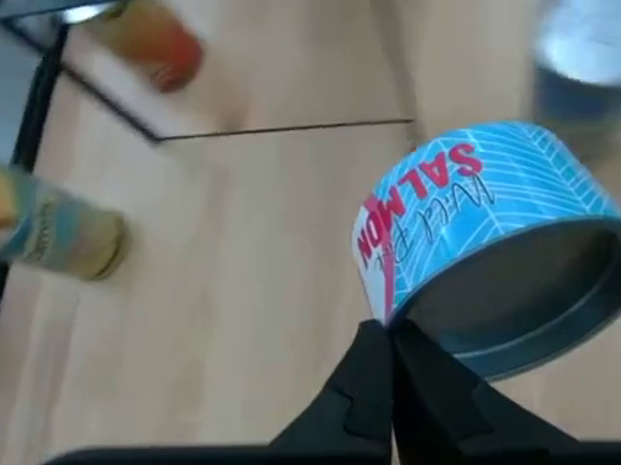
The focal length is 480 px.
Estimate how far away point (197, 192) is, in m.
0.347
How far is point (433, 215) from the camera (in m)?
0.097
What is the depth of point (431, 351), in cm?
8.5
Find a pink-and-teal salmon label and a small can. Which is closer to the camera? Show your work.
Pink-and-teal salmon label: at (494, 182), depth ≈ 9.5 cm
Small can: at (607, 43), depth ≈ 23.5 cm
Comparison: 9.5 < 23.5
Answer: pink-and-teal salmon label
